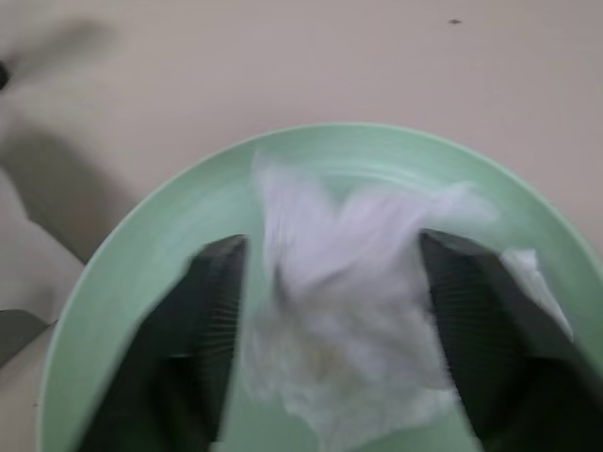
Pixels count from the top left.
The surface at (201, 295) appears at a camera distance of 7.0 cm.
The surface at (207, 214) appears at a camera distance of 18.5 cm.
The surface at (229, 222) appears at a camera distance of 18.3 cm.
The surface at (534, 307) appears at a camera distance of 6.7 cm.
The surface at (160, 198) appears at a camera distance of 17.9 cm.
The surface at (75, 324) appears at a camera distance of 14.5 cm.
